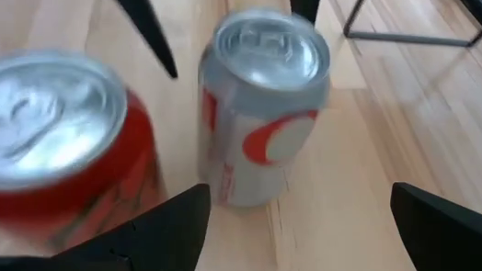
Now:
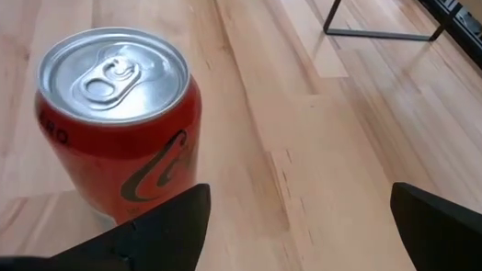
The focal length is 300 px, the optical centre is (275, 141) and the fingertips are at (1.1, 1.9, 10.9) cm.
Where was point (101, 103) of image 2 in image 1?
[10, 154]
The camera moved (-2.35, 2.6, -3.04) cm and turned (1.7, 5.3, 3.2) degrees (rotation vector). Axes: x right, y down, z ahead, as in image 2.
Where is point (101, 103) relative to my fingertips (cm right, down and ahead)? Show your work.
Match in image 1: (10, 154)
Lens distortion: small
Corrected for the turn = (10, 154) rotated by (-1.7, -5.3, -3.2) degrees = (-43, 182)
Parallax in x = -43 - 101 = -144 px
Pixels from centre = -43 - 275 = -318 px
Depth = (focal length * move right - pixels from centre * move ahead) / parallax = (300 * (-2.35) - (-318) * (-3.04)) / (-144) = (-705 - 966.72) / (-144) = -1671.72 / (-144) = 11.6 cm
Right of the camera = (x - centre x) * depth / focal length = (101 - 275) * 11.6 / 300 = -6.7 cm
Down from the camera = (y - centre y) * depth / focal length = (103 - 141) * 11.6 / 300 = -1.5 cm
From the fingertips = (right, down, depth) - fingertips = (-6.7, -1.5, 11.6) - (1.1, 1.9, 10.9) = (-7.8, -3.4, 0.7) cm
Between the fingers? no
